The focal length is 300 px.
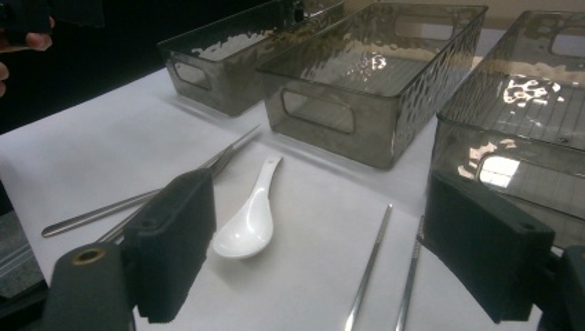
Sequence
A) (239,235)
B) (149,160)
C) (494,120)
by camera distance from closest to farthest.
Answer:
(239,235) → (494,120) → (149,160)

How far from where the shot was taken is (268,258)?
0.224 m

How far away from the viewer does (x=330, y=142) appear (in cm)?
29.9

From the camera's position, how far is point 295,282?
206mm

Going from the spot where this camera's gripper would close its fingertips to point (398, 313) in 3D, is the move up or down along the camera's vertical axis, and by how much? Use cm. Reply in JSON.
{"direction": "down", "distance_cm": 8.4}

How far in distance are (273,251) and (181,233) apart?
0.163 meters

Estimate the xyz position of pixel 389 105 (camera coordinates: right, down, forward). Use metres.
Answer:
(0.076, -0.047, 0.232)

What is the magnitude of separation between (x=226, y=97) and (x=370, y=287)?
277 mm

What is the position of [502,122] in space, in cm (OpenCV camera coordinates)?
(21.6, -4.5, 30.6)

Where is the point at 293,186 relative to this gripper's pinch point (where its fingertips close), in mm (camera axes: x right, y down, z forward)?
(-8, 13, 166)

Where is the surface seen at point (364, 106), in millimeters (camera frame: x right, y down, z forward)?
(59, -48, 244)

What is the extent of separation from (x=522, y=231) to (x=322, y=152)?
0.250 meters

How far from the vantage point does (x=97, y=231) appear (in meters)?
0.269

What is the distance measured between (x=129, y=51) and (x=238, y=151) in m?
0.451

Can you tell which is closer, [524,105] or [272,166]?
[272,166]

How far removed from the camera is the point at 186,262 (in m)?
0.075

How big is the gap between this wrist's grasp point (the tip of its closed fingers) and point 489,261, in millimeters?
58

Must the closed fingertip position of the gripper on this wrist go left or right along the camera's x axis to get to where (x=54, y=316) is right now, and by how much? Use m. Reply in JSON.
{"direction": "left", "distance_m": 0.046}

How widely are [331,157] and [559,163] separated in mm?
175

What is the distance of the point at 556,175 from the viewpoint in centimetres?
17.2

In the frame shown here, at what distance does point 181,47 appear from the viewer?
45.5cm

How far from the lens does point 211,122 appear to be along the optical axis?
392mm

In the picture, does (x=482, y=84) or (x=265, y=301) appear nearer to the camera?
(x=265, y=301)

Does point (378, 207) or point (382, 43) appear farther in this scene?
point (382, 43)

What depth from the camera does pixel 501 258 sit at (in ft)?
0.224

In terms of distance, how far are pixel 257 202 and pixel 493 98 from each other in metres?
0.290

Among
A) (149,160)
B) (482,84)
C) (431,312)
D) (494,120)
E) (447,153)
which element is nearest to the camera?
(431,312)
